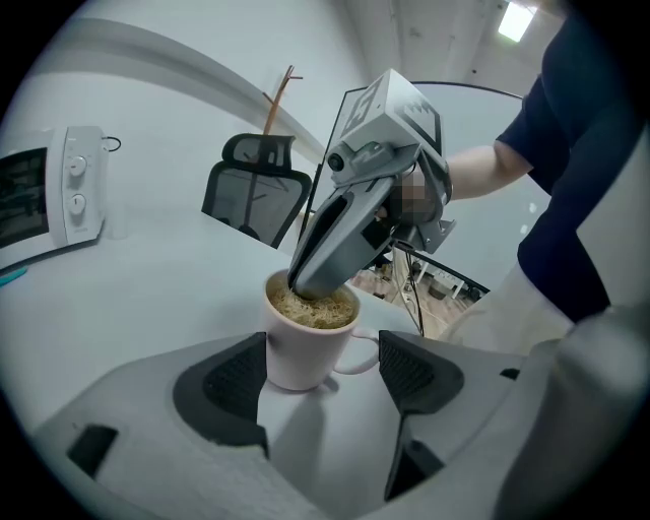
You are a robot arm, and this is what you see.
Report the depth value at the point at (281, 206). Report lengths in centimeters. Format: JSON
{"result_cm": 54.4}
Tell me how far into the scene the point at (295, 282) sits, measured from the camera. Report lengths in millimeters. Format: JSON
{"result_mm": 122}
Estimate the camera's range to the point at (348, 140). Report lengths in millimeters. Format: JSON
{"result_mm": 124}
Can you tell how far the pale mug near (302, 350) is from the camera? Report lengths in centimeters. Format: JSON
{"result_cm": 9.3}
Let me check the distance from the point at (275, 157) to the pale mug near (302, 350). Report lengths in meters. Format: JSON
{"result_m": 0.636}
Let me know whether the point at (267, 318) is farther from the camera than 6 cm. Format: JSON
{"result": true}
